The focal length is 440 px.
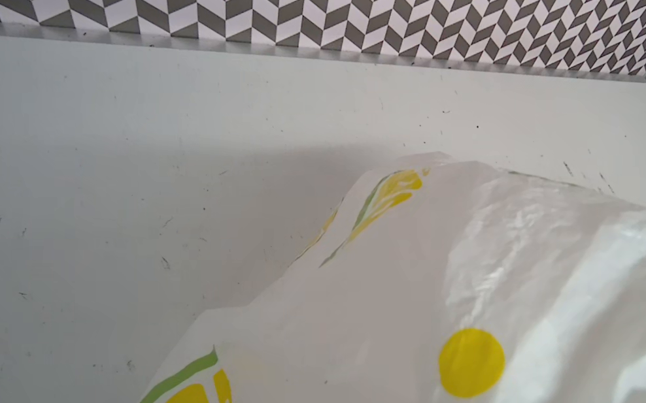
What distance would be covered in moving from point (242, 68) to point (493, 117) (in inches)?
11.65

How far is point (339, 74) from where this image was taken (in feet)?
1.593

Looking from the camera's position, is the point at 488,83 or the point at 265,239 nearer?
the point at 265,239

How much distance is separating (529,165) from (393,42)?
0.219 metres

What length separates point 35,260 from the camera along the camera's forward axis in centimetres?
33.2

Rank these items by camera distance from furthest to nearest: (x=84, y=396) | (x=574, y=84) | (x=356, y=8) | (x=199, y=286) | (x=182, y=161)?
(x=574, y=84) > (x=356, y=8) > (x=182, y=161) > (x=199, y=286) > (x=84, y=396)

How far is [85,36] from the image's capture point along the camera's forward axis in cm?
46.0

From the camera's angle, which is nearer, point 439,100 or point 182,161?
point 182,161

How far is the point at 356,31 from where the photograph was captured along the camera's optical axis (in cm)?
50.9

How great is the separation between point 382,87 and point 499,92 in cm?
17.5

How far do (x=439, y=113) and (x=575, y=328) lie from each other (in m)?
0.452

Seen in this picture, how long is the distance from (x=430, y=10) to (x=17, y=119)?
403 mm

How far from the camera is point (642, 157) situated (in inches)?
21.52

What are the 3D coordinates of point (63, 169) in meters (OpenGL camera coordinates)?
(-0.182, 0.022, -0.373)

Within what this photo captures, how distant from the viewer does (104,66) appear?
436 mm

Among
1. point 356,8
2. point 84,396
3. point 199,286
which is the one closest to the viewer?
point 84,396

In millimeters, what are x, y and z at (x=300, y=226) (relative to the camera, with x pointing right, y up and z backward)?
(-14, -21, -384)

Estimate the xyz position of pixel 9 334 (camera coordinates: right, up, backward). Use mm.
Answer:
(-177, -73, -307)

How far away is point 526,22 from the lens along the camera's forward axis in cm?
54.6

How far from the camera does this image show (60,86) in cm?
41.6

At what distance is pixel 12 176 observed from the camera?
363mm

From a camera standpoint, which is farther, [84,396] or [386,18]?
[386,18]

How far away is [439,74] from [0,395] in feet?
1.561
